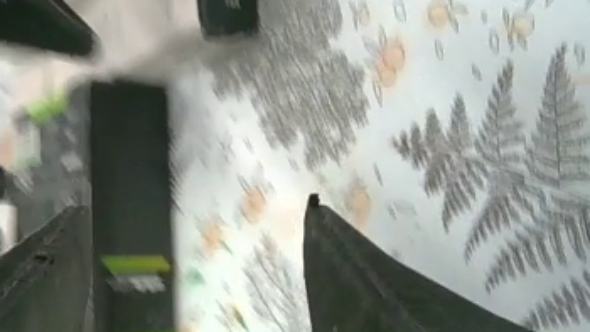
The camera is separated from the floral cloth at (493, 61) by twenty-three centimetres.
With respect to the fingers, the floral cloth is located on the right.
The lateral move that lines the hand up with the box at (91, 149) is six centimetres to the left.
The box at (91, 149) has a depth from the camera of thirty-four centimetres.
